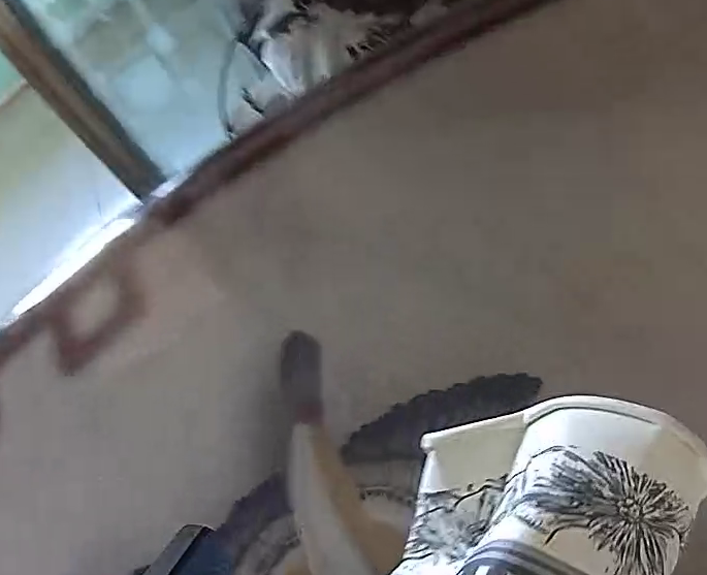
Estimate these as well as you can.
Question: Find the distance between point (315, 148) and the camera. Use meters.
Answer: ~0.221 m

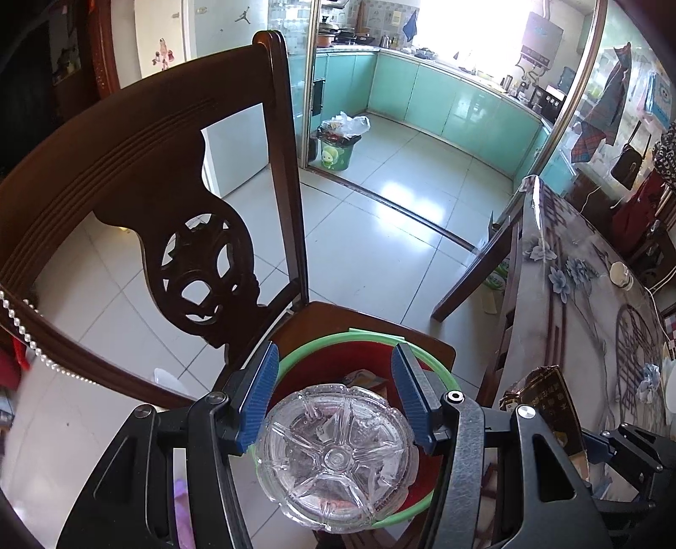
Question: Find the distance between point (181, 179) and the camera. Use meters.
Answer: ~0.221 m

